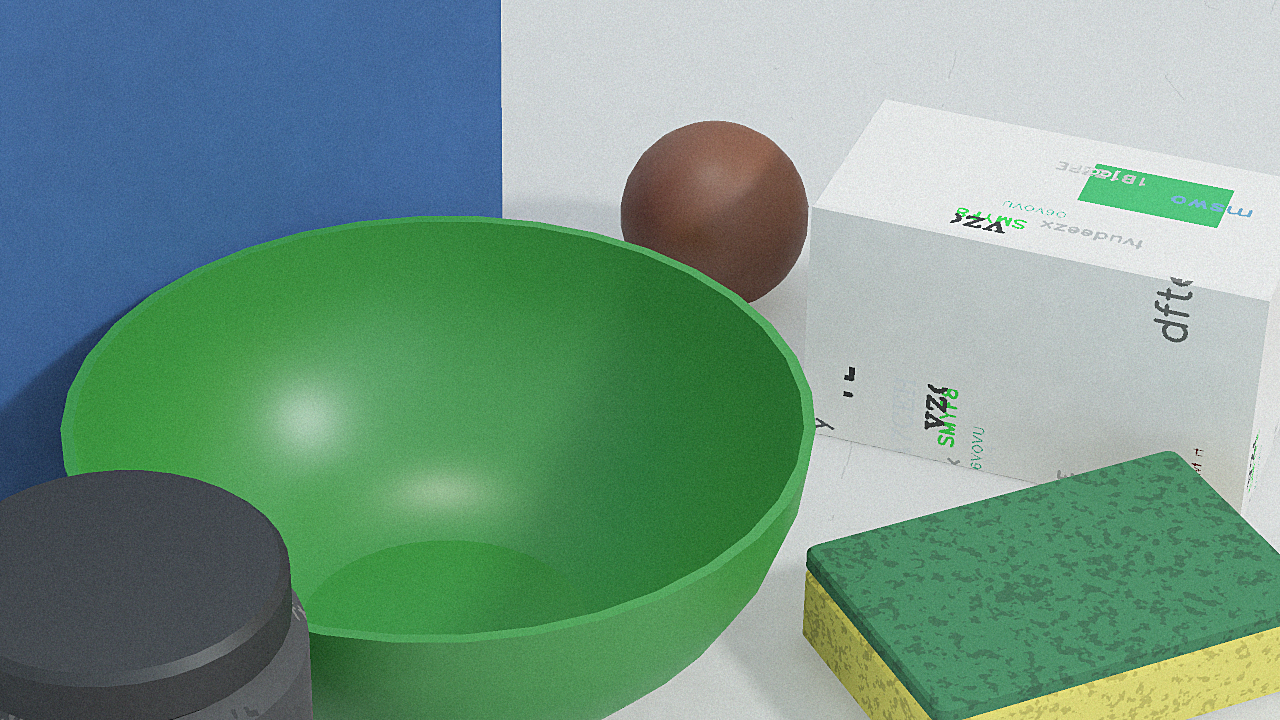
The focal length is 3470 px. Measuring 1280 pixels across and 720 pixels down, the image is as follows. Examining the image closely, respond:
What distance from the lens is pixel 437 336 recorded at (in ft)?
3.162

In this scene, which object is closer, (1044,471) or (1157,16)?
(1044,471)

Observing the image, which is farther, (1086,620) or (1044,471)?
(1044,471)

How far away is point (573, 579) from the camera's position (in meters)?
0.933

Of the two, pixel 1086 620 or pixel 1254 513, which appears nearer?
pixel 1086 620

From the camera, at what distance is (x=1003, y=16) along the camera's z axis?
1.215 m

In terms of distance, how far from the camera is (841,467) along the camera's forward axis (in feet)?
3.234

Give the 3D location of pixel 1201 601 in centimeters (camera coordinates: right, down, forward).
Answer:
(14.4, 6.2, 88.8)

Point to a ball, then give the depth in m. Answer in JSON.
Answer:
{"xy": [719, 205], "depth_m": 1.017}

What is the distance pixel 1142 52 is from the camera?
3.919ft

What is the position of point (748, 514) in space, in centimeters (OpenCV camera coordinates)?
(2.8, 4.0, 90.6)

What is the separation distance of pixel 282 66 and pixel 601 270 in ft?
0.339

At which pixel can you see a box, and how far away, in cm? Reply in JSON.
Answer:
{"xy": [1044, 302], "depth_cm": 94.7}

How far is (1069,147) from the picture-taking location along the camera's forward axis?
98.6 centimetres

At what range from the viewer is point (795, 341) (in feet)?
3.412

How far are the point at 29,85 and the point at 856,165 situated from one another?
0.240m

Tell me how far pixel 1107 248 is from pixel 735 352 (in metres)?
0.106

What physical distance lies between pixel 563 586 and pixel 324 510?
0.232 ft

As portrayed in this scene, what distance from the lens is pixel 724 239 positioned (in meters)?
1.018
